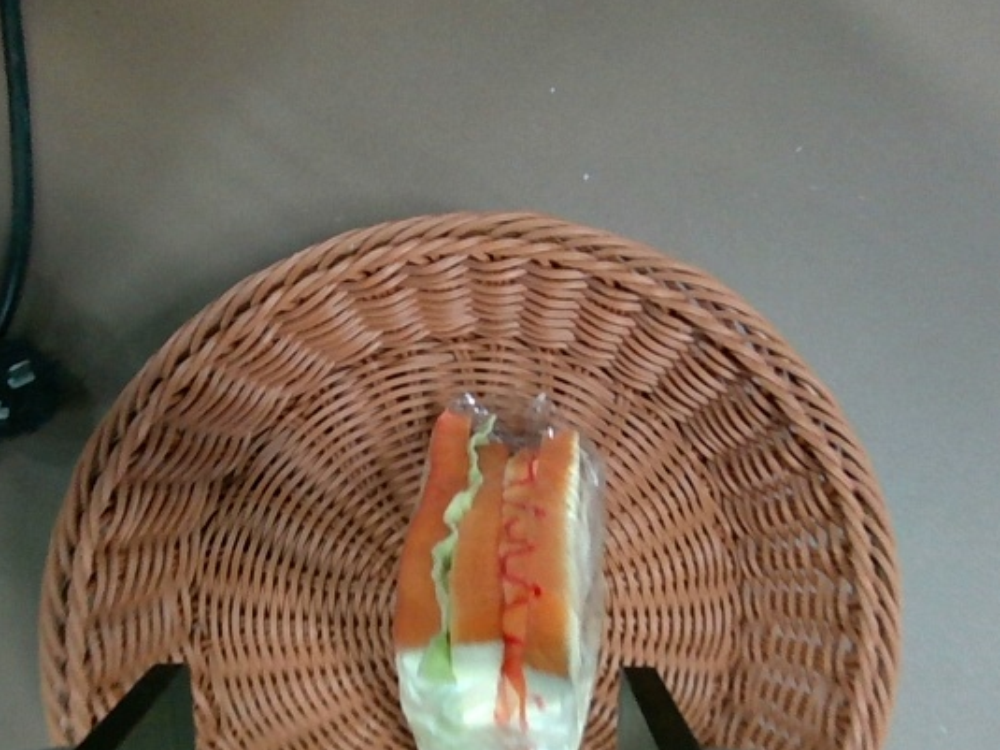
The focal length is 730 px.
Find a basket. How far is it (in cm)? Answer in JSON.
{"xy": [238, 507], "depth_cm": 27.8}
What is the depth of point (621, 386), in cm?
28.1
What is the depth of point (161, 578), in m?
0.266
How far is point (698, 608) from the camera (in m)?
0.286
